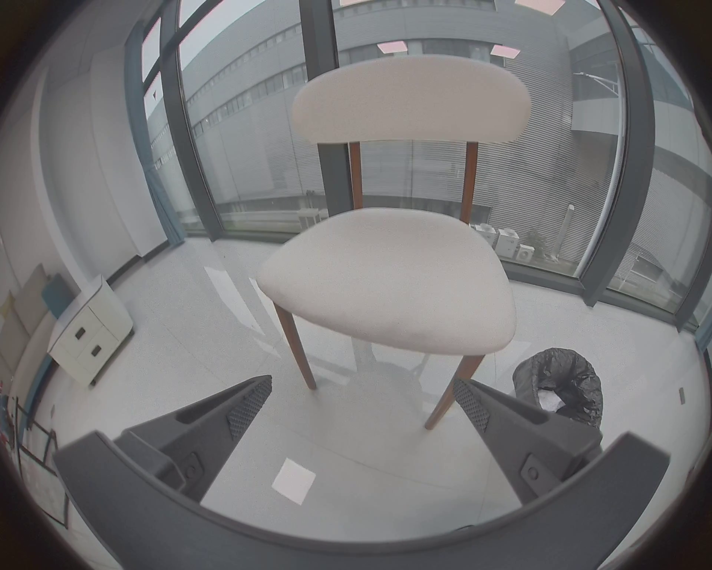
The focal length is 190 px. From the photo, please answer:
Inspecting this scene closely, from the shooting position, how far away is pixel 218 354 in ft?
2.182

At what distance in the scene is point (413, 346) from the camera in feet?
0.647

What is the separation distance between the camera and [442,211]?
88.9cm

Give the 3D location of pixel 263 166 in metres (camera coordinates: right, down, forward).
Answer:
(-0.600, -0.771, 1.044)

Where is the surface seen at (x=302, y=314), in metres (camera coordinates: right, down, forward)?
(-0.068, 0.036, 0.237)

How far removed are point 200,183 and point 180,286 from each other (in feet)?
3.000

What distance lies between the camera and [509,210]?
73.8 centimetres

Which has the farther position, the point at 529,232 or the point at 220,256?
the point at 220,256

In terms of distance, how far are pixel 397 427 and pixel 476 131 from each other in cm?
71.1

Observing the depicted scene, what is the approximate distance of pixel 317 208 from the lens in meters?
1.124

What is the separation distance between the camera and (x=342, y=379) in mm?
580

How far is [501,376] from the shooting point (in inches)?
20.21

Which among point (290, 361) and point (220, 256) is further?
point (220, 256)

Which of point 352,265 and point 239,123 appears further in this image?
point 239,123

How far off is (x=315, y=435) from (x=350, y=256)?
0.494 m

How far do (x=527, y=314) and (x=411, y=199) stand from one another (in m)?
0.786

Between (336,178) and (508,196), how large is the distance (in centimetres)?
82.5

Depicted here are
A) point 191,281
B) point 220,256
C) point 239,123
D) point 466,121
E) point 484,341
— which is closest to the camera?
point 484,341

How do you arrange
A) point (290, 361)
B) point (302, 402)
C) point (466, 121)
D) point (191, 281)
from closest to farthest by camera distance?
point (466, 121) → point (302, 402) → point (290, 361) → point (191, 281)

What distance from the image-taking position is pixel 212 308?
88.5 cm

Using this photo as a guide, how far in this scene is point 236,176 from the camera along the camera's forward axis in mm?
1163

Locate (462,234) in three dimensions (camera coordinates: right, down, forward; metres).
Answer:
(0.203, -0.098, 0.335)

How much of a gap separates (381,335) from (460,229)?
0.969ft
